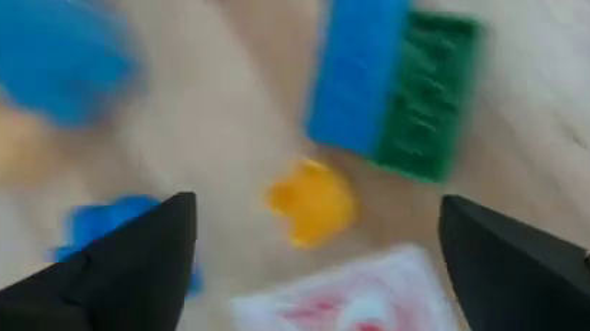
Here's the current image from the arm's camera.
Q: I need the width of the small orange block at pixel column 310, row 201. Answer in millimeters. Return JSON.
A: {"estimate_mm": 33}
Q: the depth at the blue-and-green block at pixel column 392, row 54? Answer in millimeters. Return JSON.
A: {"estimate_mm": 193}
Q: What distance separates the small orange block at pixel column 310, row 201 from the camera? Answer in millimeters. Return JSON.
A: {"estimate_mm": 206}
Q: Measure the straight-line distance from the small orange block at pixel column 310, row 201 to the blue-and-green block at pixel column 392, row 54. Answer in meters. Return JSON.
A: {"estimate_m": 0.072}
